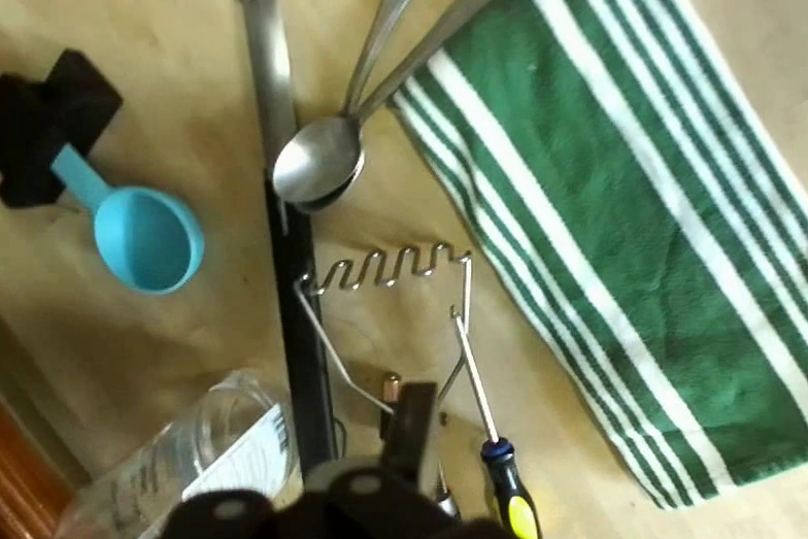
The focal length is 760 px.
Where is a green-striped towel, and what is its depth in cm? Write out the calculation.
Position in the image: (585, 128)
Opposite edges: (522, 308), (778, 152)
Size in the image = √((778 - 522)² + (308 - 152)²) = 300 px
Physical size ≈ 17.5 cm
Distance from the camera = focal length · physical size / size in the image = 760 · 17.5 / 300 = 44.3 cm
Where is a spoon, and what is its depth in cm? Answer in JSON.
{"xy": [320, 162], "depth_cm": 46.5}
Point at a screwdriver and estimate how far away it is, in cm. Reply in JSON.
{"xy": [512, 499], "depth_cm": 52.6}
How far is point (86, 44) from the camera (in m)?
0.485
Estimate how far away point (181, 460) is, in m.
0.464
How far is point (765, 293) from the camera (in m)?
0.439
